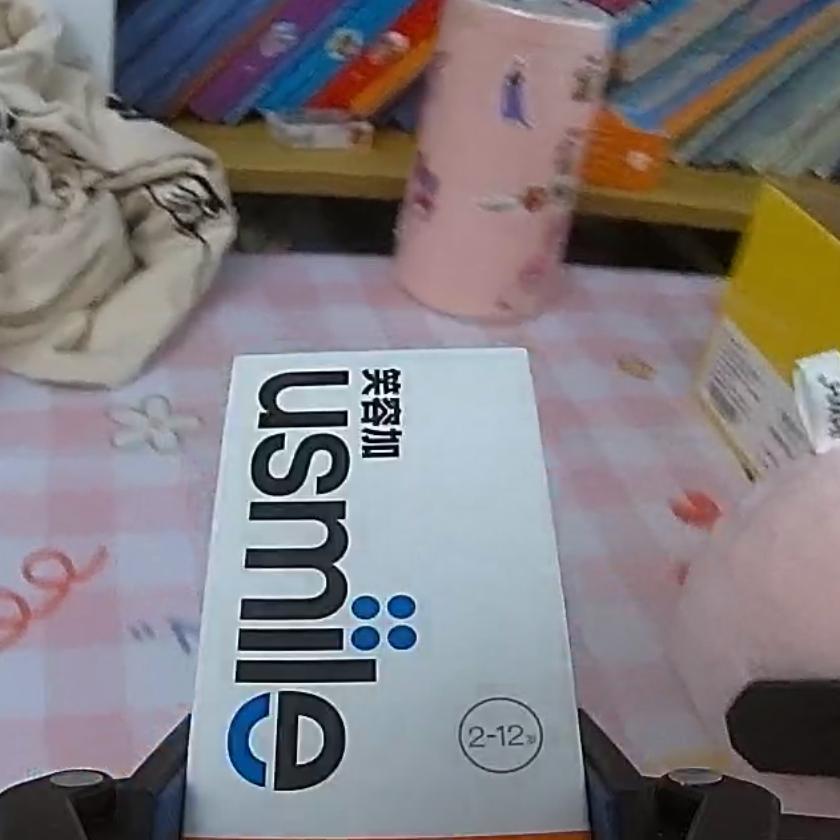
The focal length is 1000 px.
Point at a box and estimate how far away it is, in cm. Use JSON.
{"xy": [386, 815], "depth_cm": 11.4}
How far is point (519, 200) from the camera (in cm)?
46.2
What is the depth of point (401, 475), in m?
0.15
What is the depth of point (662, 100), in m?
0.61
